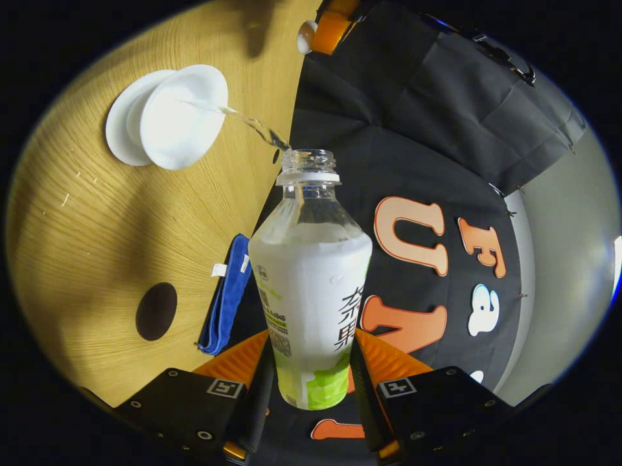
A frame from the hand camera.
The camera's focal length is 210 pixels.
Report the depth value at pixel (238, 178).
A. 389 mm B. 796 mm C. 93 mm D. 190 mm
A.

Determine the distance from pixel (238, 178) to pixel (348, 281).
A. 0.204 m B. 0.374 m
B.

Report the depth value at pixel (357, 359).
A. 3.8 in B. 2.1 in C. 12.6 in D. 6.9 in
A.

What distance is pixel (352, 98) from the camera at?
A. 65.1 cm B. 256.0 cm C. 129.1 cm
A.

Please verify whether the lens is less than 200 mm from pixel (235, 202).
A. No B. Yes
A.

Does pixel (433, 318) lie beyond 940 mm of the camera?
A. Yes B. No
B.

